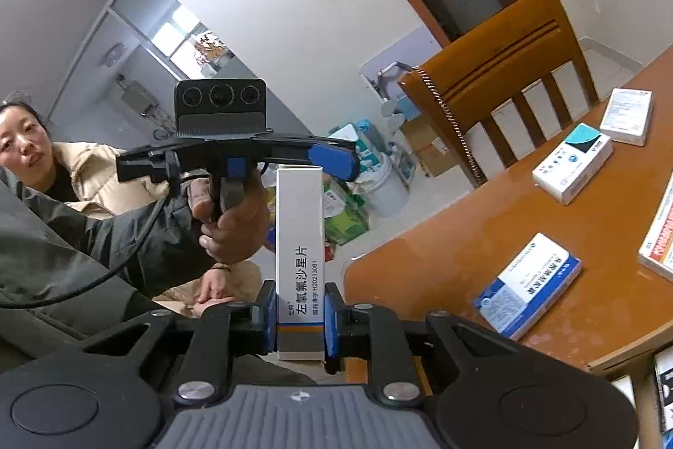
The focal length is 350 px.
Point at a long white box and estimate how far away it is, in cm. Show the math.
Pixel: (300, 218)
Endpoints: (276, 263), (323, 263)
Span in the image = 323 - 276 = 47 px
Physical span ~ 1.7 cm
Distance from the camera = focal length * physical span / span in the image = 350 * 1.7 / 47 = 12.7 cm
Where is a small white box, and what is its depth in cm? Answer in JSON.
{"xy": [585, 149], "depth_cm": 33.3}
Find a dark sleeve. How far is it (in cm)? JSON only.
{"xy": [170, 259], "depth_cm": 40.2}
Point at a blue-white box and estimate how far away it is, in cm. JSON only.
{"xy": [540, 273], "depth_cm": 30.2}
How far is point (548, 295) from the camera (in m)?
0.280
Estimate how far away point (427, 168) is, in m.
1.787
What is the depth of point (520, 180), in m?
0.424
